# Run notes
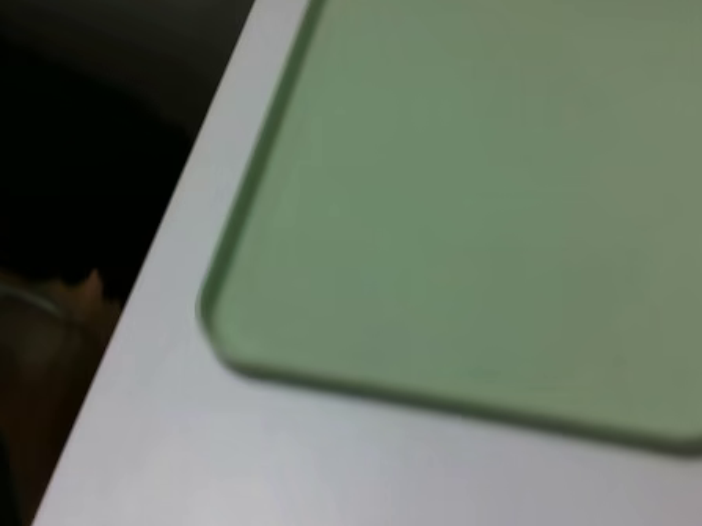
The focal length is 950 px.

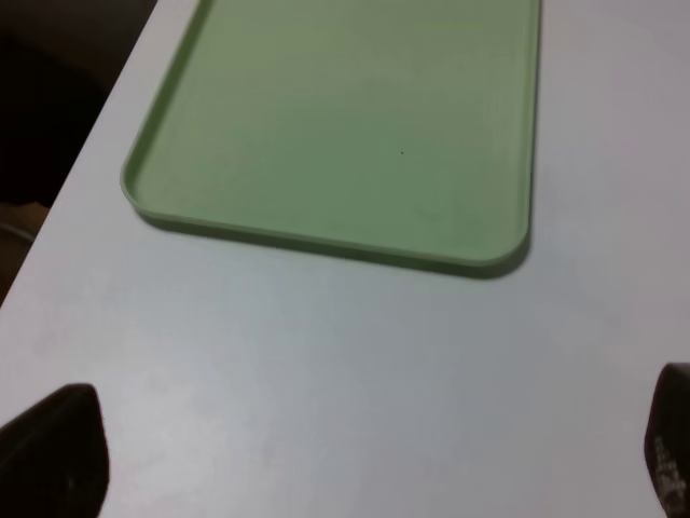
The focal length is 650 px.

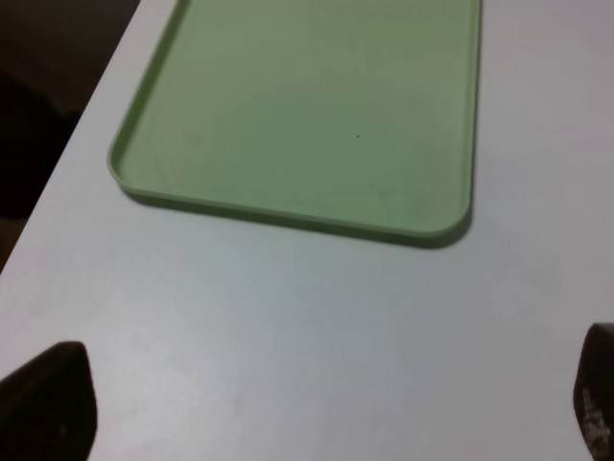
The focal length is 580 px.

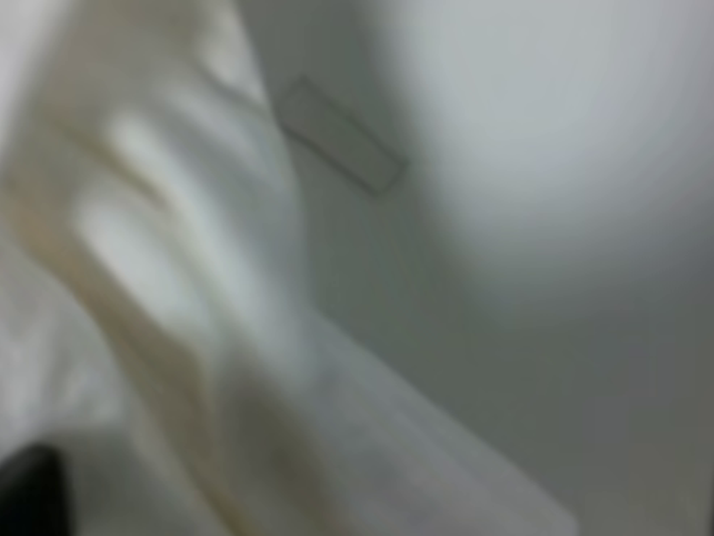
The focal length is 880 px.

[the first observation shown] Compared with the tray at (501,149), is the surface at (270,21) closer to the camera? No
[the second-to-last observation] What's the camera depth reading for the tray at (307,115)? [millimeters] 414 mm
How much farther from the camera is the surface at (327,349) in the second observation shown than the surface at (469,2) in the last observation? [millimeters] 166 mm
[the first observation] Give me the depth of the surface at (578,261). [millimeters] 416 mm
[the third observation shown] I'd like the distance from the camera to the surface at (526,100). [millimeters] 421 mm
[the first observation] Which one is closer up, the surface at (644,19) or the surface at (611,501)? The surface at (611,501)
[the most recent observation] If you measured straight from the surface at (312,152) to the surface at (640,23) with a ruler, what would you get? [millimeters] 71 mm
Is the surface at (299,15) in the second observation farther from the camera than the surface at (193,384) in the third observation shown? Yes
